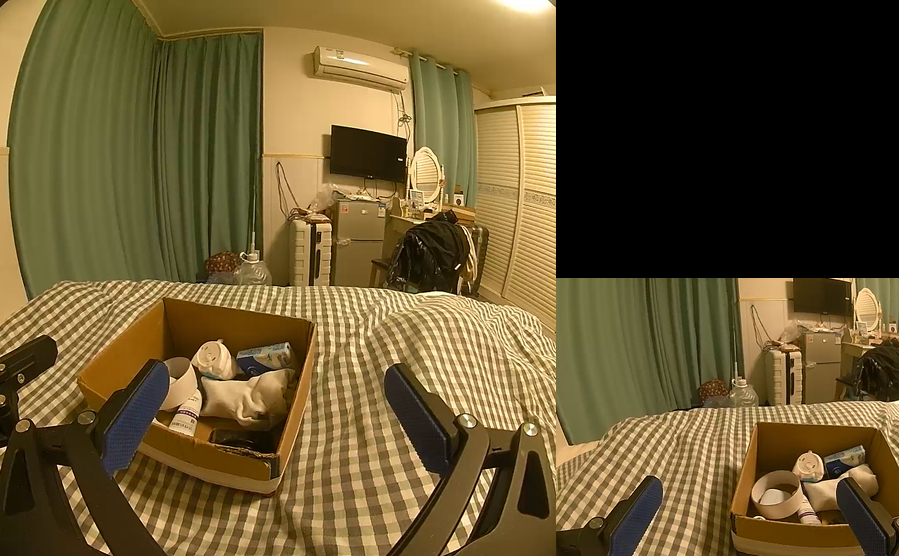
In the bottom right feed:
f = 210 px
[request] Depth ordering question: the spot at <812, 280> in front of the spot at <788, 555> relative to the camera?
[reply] nope
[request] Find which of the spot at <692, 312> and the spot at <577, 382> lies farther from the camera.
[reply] the spot at <692, 312>
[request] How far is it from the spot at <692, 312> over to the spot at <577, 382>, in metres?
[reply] 1.47 m
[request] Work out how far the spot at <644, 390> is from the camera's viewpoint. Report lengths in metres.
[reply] 1.67 m
